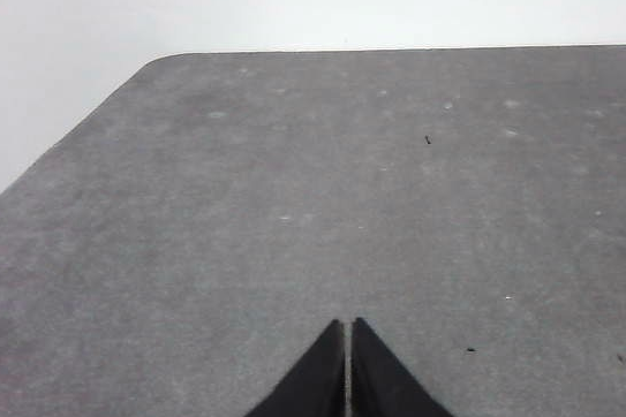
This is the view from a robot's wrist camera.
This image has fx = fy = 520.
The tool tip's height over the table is twelve centimetres.
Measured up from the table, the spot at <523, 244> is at zero centimetres.
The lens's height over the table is twenty-one centimetres.
